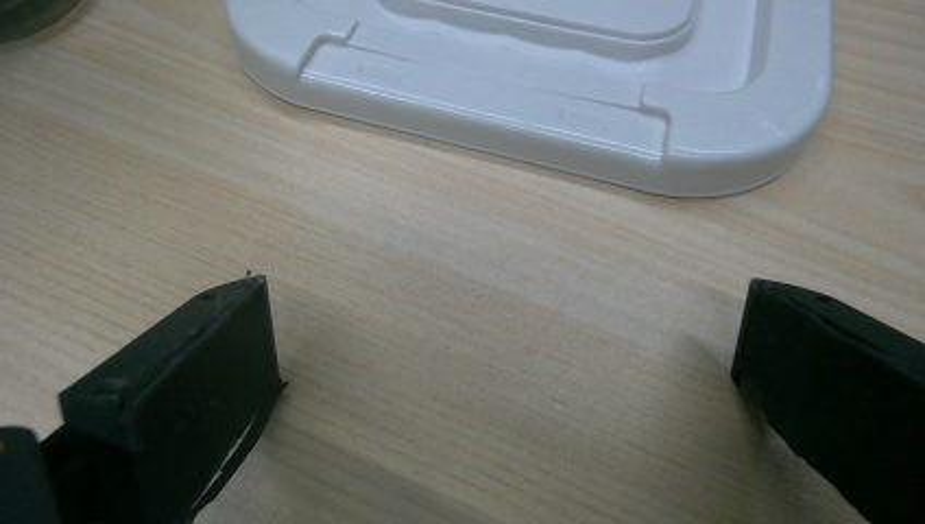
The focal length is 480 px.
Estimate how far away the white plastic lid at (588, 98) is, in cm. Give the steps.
Actual size ≈ 13.9 cm
Edges: (282, 98), (827, 98)
Size in pixels = 827 - 282 = 545 px
Depth = focal length * actual size / size in pixels = 480 * 13.9 / 545 = 12.2 cm
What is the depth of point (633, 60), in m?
0.13
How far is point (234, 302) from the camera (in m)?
0.07
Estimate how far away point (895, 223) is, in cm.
11.3
